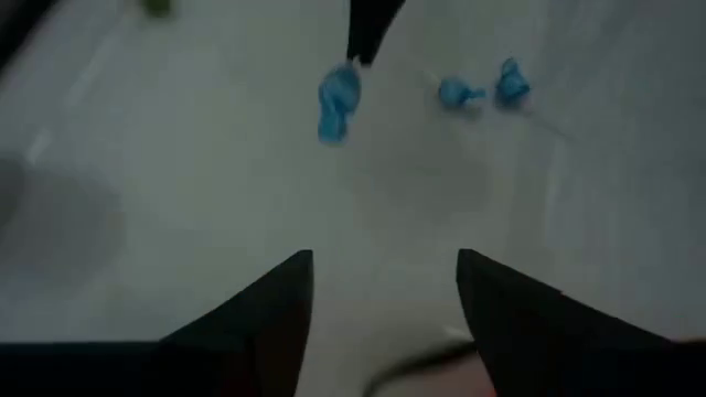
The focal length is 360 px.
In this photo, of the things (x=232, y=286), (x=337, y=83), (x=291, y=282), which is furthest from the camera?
(x=232, y=286)

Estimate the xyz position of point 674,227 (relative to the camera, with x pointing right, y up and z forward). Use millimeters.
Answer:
(241, -20, 267)

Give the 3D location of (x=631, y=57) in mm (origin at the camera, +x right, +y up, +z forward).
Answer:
(251, 130, 321)

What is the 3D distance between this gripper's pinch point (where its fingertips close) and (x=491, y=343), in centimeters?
3.7

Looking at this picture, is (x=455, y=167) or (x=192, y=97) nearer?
(x=455, y=167)

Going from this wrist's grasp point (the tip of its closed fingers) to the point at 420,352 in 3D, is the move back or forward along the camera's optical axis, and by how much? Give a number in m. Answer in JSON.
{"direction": "forward", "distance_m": 0.144}

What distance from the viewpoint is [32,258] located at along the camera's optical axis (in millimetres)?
304

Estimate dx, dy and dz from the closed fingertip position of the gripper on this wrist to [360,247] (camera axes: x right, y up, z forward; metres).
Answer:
(-0.007, -0.017, 0.174)

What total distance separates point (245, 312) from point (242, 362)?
0.012 metres

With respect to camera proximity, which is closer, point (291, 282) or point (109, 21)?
point (291, 282)

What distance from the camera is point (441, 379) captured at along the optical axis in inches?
9.71

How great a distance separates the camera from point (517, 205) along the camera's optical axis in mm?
284

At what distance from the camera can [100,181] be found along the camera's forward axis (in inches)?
12.79

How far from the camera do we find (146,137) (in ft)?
1.106

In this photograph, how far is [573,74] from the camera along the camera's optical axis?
0.320m

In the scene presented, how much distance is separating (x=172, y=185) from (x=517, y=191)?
296 mm

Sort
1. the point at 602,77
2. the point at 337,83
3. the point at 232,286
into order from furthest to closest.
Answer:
the point at 602,77
the point at 232,286
the point at 337,83

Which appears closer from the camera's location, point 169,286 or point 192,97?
point 169,286

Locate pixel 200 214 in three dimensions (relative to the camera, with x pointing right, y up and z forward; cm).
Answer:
(-13.3, -1.1, 30.5)

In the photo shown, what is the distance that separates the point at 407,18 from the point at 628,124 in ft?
0.731

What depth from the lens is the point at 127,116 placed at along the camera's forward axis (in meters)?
0.348

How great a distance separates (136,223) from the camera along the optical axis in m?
0.307

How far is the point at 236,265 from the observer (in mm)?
287

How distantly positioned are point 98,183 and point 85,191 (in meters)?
0.013

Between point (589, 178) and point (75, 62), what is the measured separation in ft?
1.686

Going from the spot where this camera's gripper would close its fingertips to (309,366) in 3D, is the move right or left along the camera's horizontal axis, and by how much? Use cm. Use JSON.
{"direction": "left", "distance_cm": 4.4}

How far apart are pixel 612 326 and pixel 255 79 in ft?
1.150
